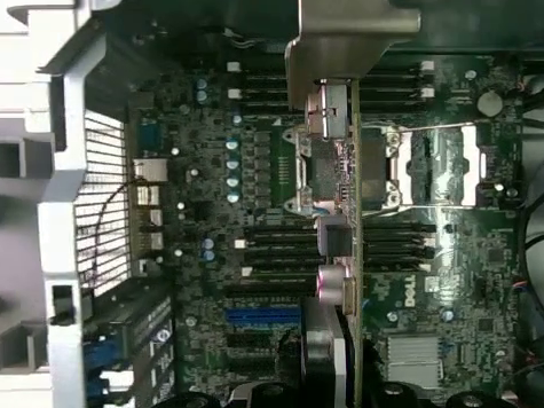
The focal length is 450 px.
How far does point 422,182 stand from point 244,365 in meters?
0.21

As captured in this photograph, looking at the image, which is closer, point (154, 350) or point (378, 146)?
point (154, 350)

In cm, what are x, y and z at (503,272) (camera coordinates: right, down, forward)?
(19.1, 5.6, 35.6)

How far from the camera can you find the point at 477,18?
0.27 meters

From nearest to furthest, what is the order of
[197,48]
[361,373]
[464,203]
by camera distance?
[361,373] < [464,203] < [197,48]

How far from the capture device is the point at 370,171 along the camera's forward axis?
1.165 ft

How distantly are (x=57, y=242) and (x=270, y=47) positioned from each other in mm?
215

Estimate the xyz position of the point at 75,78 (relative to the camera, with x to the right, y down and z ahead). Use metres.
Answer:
(-0.096, -0.061, 0.230)

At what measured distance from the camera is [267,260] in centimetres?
36.1

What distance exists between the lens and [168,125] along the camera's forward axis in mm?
364

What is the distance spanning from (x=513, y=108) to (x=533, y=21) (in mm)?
91

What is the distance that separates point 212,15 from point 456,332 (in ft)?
0.99

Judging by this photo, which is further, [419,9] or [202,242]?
[202,242]

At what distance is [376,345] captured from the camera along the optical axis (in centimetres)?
36.1

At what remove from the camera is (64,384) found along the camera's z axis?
0.22m

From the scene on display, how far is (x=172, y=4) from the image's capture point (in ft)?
0.82

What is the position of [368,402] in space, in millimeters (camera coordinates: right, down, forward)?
(24, 49, 107)

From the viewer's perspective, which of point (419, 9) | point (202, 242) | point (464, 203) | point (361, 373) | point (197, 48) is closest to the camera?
point (361, 373)

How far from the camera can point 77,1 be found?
21.6 cm

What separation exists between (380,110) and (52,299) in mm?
261

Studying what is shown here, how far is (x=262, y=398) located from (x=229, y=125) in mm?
282

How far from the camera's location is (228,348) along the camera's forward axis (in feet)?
1.21

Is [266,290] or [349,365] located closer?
[349,365]
